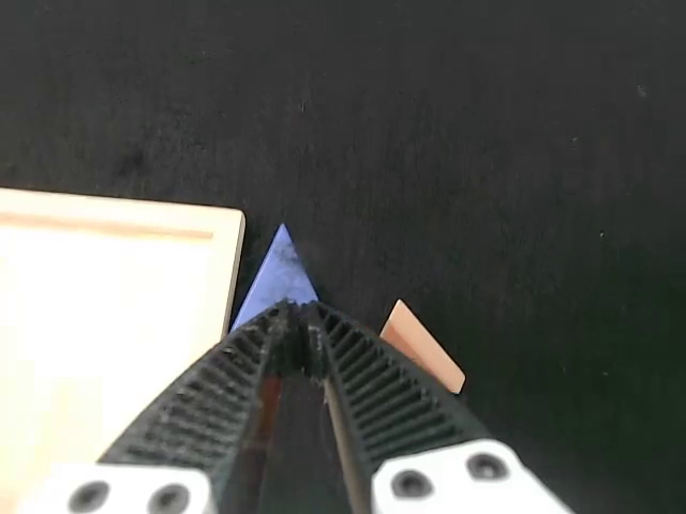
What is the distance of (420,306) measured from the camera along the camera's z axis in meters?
0.191

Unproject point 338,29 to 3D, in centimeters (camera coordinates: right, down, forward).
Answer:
(0.1, -11.1, 24.5)

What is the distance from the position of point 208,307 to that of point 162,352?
23 mm

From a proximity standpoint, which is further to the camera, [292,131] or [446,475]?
[292,131]

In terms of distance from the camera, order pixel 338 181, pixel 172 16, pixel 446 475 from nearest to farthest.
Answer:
pixel 446 475 → pixel 338 181 → pixel 172 16

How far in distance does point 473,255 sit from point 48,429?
0.170 metres

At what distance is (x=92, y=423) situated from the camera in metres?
0.170

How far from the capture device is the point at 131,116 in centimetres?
22.0

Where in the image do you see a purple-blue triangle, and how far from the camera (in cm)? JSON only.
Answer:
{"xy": [278, 274], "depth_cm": 18.3}

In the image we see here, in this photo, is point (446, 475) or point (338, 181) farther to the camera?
point (338, 181)

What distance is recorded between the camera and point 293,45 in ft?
0.787

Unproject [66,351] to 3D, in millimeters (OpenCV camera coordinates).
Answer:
(-99, 38, 179)

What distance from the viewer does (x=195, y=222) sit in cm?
19.3

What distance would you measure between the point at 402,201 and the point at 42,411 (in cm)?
15.7

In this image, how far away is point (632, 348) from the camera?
18.7cm

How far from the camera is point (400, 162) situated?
0.216 m

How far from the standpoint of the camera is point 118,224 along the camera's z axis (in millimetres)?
193
